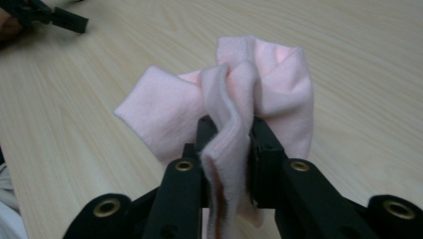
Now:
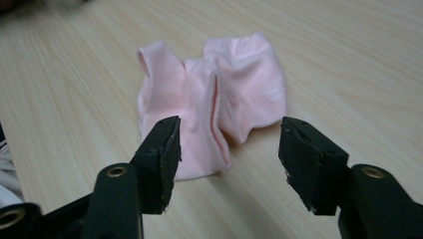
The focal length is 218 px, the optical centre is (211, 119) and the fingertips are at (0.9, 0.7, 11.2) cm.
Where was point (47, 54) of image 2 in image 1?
[45, 84]
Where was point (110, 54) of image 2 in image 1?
[102, 84]
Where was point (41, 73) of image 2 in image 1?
[39, 102]
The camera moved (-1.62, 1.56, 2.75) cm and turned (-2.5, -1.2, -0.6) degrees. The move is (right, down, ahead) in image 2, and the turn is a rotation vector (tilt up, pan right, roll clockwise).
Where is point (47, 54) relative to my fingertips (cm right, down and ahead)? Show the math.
Same point in image 1: (45, 84)
Lens distortion: small
Corrected for the turn = (45, 84) rotated by (2.5, 1.2, 0.6) degrees = (51, 73)
Shift in y = 73 − 54 = 19 px
Pixels from centre = 73 − 119 = -46 px
Depth = (focal length × move down − pixels from centre × move ahead) ÷ shift = (218 × 1.56 − (-46) × 2.75) ÷ 19 = (340.08 − (-126.5)) ÷ 19 = 466.58 ÷ 19 = 24.6 cm
Right of the camera ≈ -18.8 cm
Down from the camera ≈ -7.4 cm
From the fingertips = (right, down, depth) − fingertips = (-18.8, -7.4, 24.6) − (0.9, 0.7, 11.2) = (-19.7, -8.1, 13.4) cm
Between the fingers? no
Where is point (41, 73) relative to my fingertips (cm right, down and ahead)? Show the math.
Same point in image 1: (39, 102)
Lens distortion: small
Corrected for the turn = (39, 102) rotated by (2.5, 1.2, 0.6) degrees = (46, 91)
Shift in y = 91 − 73 = 18 px
Pixels from centre = 91 − 119 = -28 px
Depth = (focal length × move down − pixels from centre × move ahead) ÷ shift = (218 × 1.56 − (-28) × 2.75) ÷ 18 = (340.08 − (-77)) ÷ 18 = 417.08 ÷ 18 = 23.2 cm
Right of the camera ≈ -18.3 cm
Down from the camera ≈ -5.0 cm
From the fingertips = (right, down, depth) − fingertips = (-18.3, -5.0, 23.2) − (0.9, 0.7, 11.2) = (-19.2, -5.7, 12.0) cm
Between the fingers? no
